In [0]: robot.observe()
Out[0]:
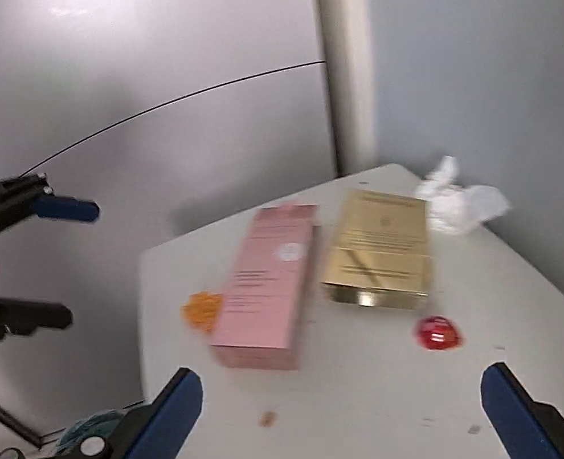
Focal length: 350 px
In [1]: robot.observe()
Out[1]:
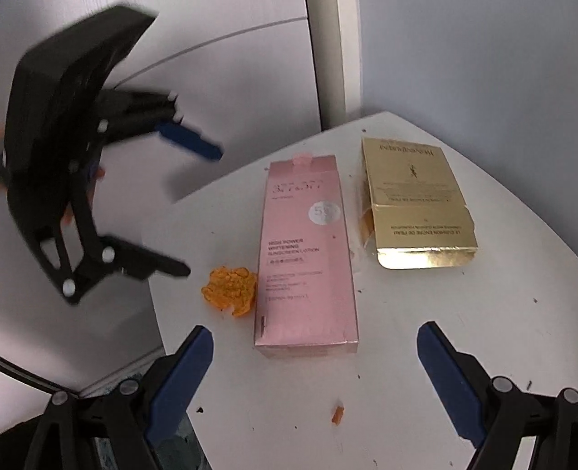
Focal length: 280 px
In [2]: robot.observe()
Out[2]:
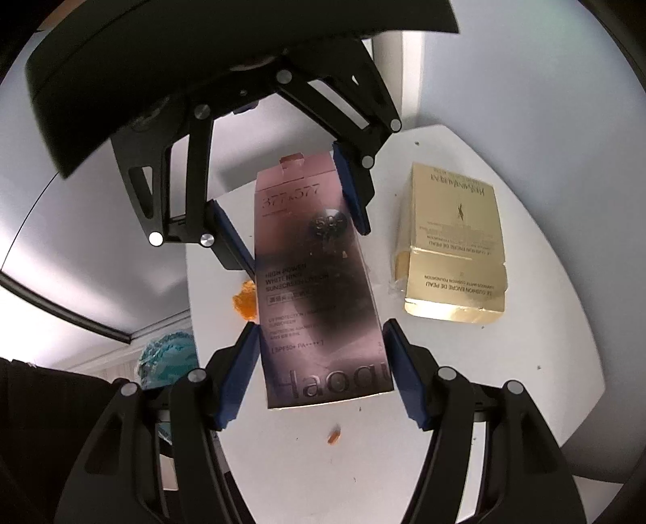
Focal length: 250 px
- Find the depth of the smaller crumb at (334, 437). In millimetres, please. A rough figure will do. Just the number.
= 151
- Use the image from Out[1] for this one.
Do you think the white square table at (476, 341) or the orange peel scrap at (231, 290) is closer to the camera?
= white square table
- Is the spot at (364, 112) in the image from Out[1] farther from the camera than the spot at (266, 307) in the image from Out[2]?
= yes
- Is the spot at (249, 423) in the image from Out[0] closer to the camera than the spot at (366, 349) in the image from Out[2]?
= no
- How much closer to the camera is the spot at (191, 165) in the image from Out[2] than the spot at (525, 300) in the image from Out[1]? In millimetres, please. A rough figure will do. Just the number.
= 64
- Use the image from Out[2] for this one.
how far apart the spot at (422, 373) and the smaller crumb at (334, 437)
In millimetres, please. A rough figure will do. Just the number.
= 115
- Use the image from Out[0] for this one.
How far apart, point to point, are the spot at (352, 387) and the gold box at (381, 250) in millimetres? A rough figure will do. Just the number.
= 103
